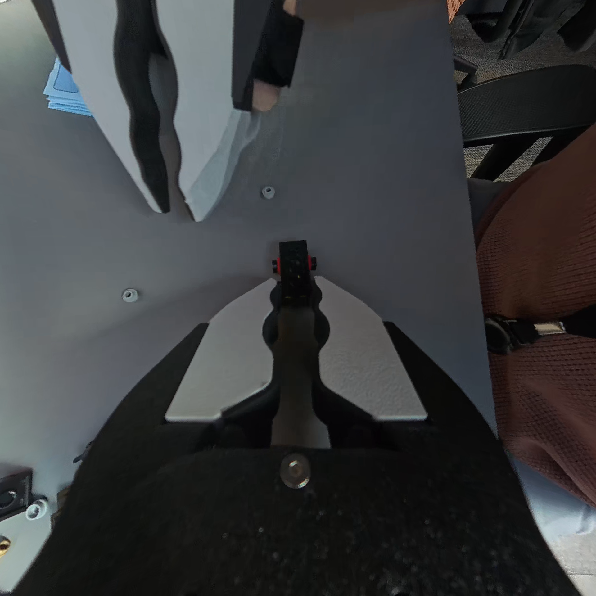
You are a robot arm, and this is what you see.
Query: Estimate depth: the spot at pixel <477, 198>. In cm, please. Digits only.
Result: 29.5
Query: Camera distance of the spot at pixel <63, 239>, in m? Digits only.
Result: 0.152
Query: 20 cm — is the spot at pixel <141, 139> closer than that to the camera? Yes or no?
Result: Yes
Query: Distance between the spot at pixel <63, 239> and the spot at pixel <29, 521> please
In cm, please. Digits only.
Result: 14.6
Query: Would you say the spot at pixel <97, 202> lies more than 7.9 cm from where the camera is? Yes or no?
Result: Yes
